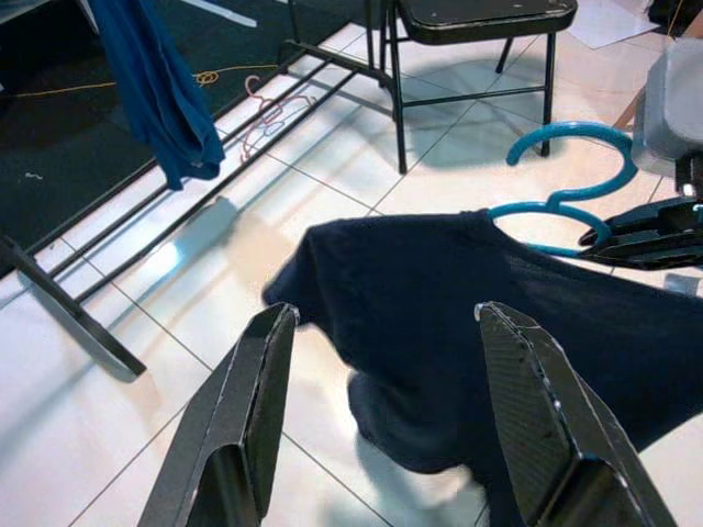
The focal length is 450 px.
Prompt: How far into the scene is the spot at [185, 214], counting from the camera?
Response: 108.6 cm

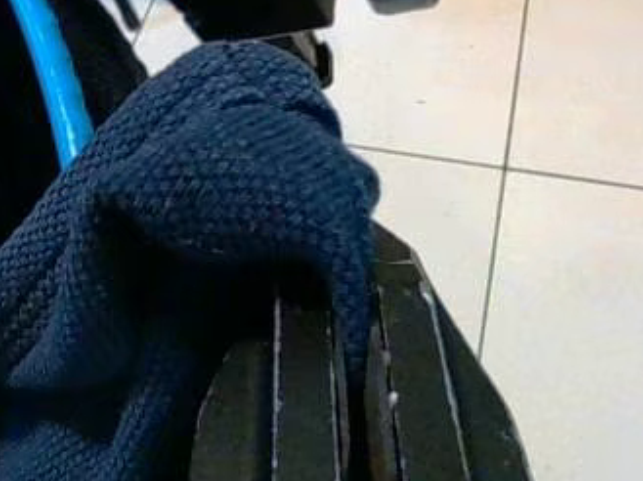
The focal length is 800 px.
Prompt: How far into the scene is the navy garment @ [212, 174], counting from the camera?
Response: 7.7 cm

